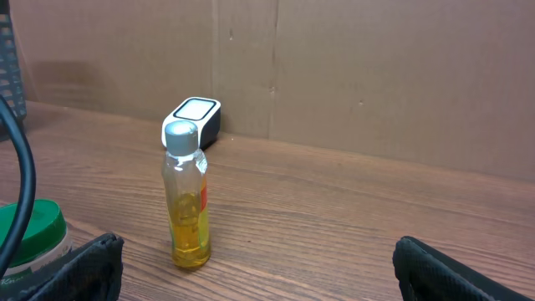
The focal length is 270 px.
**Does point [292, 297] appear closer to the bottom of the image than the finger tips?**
Yes.

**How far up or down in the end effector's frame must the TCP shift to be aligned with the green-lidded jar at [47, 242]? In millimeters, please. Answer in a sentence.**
In the gripper's frame, the vertical correction needed to align with the green-lidded jar at [47, 242] is 101 mm down.

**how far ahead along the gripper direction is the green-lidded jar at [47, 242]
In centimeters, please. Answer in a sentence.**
Along the tool axis, the green-lidded jar at [47, 242] sits beyond the tool tip by 10.7 cm.

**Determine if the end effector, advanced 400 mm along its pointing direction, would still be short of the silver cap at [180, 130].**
No

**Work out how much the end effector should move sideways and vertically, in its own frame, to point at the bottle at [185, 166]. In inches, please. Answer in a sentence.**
The in-plane displacement from the gripper axis to the bottle at [185, 166] amounts to 3.1 in left and 2.1 in down.

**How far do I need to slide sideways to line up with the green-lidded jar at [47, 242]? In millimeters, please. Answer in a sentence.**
To be in line with the green-lidded jar at [47, 242], the fingertips should slide 192 mm left.

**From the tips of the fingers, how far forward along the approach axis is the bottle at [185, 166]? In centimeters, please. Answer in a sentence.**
For the fingertips to be even with the bottle at [185, 166], the arm must advance 16.0 cm.

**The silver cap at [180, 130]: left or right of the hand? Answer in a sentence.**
Horizontally, the silver cap at [180, 130] is offset from the gripper to the left.

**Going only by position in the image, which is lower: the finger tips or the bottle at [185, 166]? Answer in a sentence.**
The finger tips are lower in the image.

